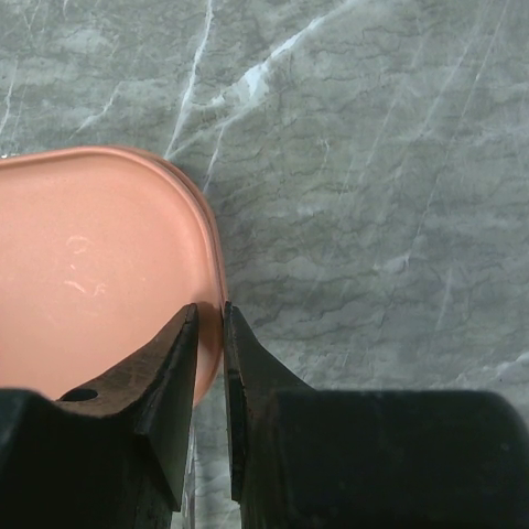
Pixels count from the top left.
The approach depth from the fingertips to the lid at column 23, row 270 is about 1.2 centimeters.
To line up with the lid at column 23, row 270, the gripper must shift left.
